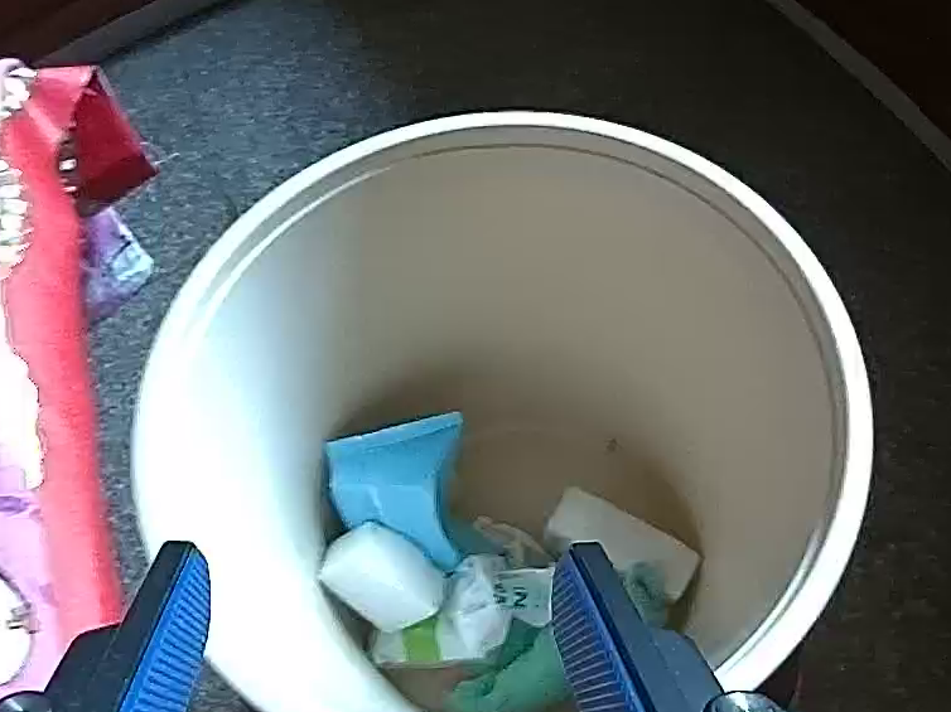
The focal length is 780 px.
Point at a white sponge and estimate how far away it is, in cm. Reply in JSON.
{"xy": [382, 580], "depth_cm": 42.4}
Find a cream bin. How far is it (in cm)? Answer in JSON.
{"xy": [841, 353], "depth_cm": 24.0}
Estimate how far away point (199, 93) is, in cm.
113.4
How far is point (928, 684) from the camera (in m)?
0.513
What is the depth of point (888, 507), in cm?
60.4
